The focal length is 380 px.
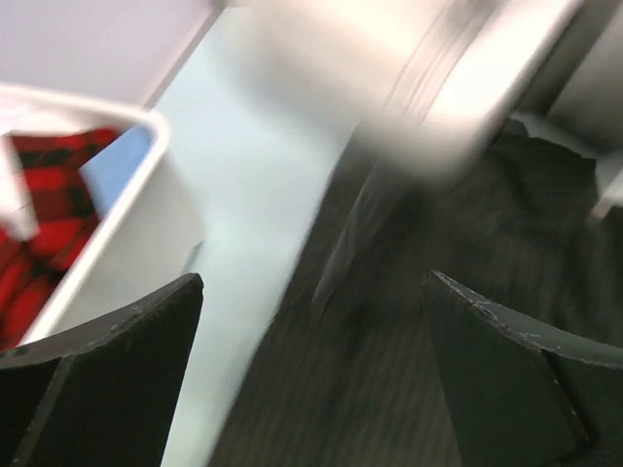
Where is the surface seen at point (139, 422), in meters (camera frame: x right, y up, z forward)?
(-0.045, -0.050, 0.097)

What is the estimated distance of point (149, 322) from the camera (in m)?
0.10

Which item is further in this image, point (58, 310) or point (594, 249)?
point (594, 249)

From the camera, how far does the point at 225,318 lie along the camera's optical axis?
42.1cm

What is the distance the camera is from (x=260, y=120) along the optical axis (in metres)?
0.56

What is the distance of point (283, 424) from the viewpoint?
34.9cm

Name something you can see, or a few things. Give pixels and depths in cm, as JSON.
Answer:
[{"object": "blurred dark cloth", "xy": [409, 370], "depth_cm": 36.1}]

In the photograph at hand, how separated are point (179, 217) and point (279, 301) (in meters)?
0.14

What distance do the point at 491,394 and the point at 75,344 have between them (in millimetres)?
96

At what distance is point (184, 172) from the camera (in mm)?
531

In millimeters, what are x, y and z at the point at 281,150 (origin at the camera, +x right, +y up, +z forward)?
(-45, 111, 522)

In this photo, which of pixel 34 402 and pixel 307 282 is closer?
pixel 34 402

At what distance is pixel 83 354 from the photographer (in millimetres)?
74

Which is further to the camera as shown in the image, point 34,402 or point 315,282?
point 315,282

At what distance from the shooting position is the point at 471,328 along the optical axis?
10.3 centimetres

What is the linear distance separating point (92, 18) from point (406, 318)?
558 millimetres

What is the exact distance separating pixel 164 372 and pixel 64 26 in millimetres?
548

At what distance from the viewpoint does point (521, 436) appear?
0.08 m
